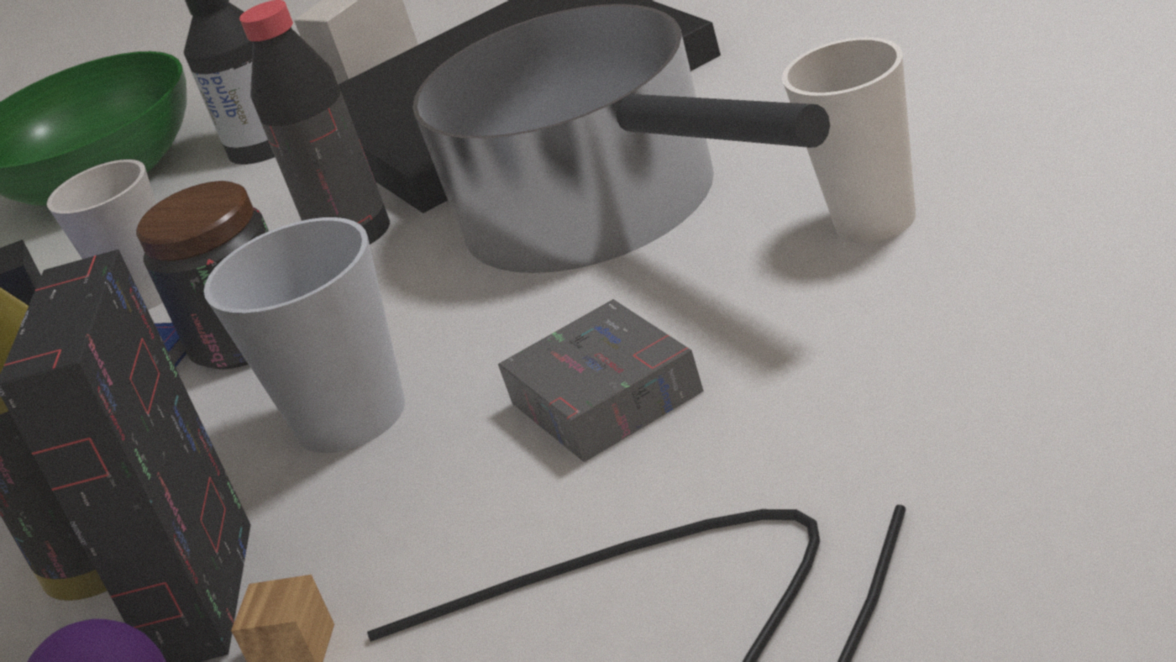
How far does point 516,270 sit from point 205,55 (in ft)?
1.139

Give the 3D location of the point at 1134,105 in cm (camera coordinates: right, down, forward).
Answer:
(32.1, -13.2, 105.3)

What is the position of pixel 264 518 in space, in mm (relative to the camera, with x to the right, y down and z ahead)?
(-170, 99, 943)

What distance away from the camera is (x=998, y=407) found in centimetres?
85.2

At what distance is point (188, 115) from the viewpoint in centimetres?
145.3

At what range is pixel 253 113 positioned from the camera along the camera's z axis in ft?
4.312

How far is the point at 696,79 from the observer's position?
1.247 metres

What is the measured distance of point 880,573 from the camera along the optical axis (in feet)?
2.532

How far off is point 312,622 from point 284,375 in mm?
163

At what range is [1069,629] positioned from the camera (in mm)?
721

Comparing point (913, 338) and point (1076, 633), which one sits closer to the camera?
point (1076, 633)

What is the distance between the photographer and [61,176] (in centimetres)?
129.7

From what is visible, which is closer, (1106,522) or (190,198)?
(1106,522)

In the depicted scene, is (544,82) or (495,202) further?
(544,82)

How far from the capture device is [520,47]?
1169 mm

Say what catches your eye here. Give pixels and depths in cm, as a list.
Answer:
- pot [594, 157]: 103.4 cm
- cup [859, 134]: 96.3 cm

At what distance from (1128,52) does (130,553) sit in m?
0.673

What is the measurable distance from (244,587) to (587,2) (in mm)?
609
